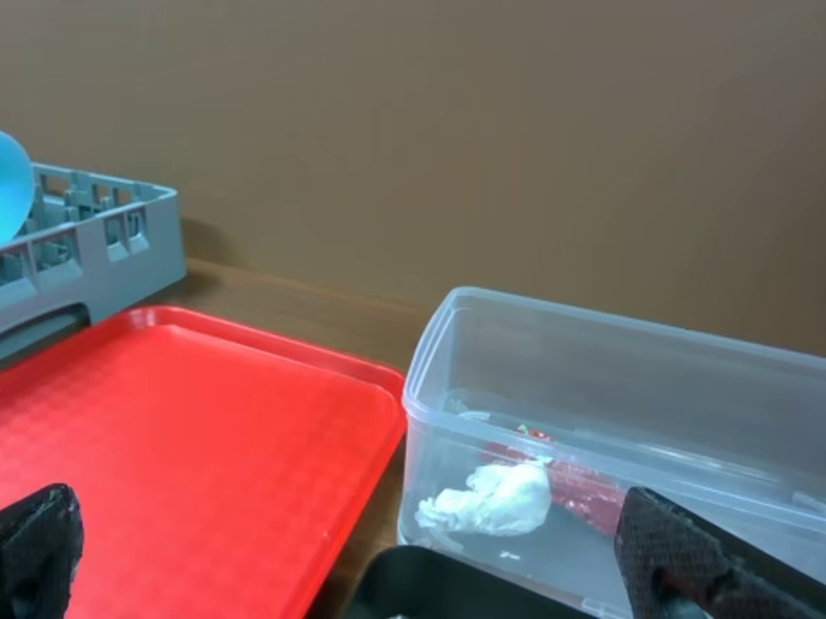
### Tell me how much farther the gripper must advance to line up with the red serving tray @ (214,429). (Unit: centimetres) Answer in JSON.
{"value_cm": 25.6}

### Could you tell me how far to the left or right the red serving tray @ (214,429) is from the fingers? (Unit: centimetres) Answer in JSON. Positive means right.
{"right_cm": -9.9}

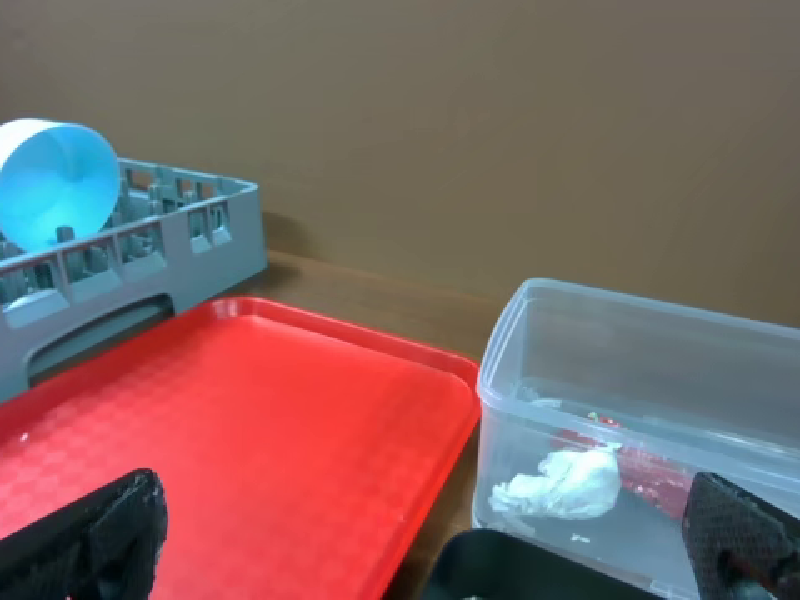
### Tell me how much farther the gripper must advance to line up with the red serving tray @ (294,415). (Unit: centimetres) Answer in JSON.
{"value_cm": 25.7}

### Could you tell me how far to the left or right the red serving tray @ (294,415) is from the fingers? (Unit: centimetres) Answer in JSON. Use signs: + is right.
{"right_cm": -9.9}

